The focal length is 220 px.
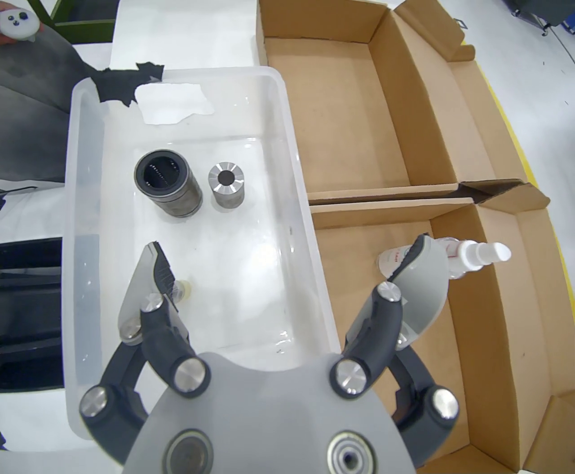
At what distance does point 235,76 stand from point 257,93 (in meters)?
0.029

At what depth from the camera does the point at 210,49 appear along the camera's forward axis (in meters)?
0.329

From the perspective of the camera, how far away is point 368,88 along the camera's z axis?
34.5 cm

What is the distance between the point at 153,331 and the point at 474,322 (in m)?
0.348

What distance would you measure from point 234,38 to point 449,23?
1.265 ft

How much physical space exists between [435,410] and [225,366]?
0.066 m

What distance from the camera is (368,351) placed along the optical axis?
0.219 feet

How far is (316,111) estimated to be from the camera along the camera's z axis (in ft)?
1.057

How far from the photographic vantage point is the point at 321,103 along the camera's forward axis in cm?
32.7

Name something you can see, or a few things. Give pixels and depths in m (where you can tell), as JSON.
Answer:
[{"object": "white spray bottle", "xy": [471, 255], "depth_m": 0.167}, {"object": "steel bushing", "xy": [225, 185], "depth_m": 0.230}, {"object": "dark linear bearing", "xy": [167, 189], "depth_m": 0.201}, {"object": "clear bin", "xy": [86, 189]}]

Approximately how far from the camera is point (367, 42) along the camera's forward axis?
0.365 metres

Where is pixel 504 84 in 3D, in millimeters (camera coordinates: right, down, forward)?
(1706, -1099, 1438)

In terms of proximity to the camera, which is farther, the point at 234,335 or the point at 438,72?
the point at 438,72

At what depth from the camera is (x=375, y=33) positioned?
34.8 cm

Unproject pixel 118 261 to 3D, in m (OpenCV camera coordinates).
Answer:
(-0.187, 0.037, 0.243)

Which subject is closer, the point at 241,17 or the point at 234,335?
the point at 234,335

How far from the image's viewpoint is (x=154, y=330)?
73 mm
